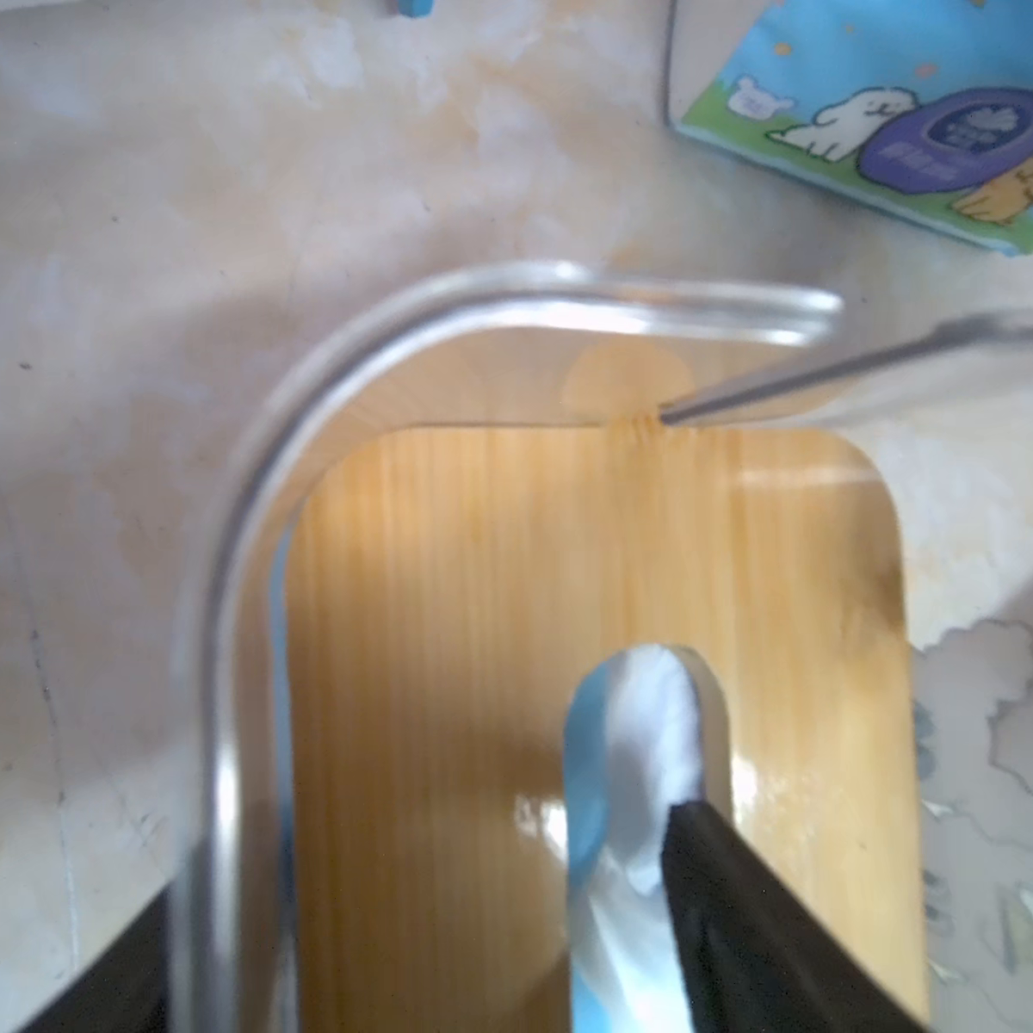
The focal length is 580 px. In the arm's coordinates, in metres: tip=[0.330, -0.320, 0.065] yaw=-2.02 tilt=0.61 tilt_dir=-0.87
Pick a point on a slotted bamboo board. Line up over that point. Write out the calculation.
Slotted bamboo board: pixel (491, 557)
Going straight down, the gripper lands at: (412, 742)
Error right in the picture ≈ -0.001 m
Error up in the picture ≈ 0.044 m
Picture right, in the arm's axes = (cos(yaw), sin(yaw)) = (cos(-2.02), sin(-2.02)) = (-0.434, -0.901)
Picture up, in the arm's axes = (-sin(yaw), cos(yaw)) = (0.901, -0.434)
Move = error right * picture right + error up * picture up = -0.001 * (-0.434, -0.901) + 0.044 * (0.901, -0.434) = (0.040, -0.018) m
New position = tip + move = (0.330, -0.320) + (0.040, -0.018) = (0.370, -0.338) m
Length of the move = sqrt(0.040^2 + (-0.018)^2) = 0.044 m
Already lined up (within 0.02 m)? 0.044 >= 0.02, so no
